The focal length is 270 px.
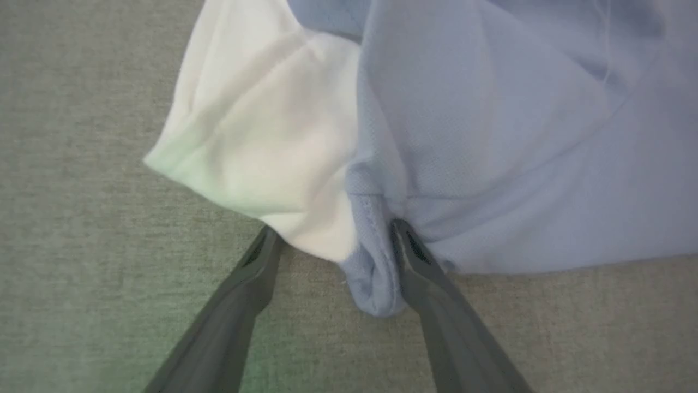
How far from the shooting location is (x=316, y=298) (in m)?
0.093

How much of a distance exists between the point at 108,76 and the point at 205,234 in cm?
7.9

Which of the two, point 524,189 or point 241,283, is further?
point 524,189

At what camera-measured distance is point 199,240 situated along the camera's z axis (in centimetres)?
9.0

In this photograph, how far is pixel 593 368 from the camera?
9.8 cm

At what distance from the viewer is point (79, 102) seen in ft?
0.328

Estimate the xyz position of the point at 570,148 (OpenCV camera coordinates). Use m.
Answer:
(0.095, -0.017, 0.112)

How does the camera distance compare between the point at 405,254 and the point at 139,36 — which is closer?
the point at 405,254

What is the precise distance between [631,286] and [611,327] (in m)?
0.020

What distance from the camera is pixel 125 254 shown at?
8.7 cm

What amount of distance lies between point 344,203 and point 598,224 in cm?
10.7

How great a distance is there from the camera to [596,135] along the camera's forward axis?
116mm

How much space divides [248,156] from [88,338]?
77 mm

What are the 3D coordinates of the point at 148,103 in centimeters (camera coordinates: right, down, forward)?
(-7.6, -3.3, 10.1)

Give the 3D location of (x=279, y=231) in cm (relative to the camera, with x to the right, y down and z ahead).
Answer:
(-2.3, 1.5, 9.2)

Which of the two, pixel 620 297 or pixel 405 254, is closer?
pixel 405 254

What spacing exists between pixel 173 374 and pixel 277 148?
0.068 m

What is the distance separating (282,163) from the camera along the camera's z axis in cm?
9.4

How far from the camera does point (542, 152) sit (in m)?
0.108

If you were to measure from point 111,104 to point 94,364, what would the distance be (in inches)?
3.59

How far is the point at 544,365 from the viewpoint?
0.318 ft
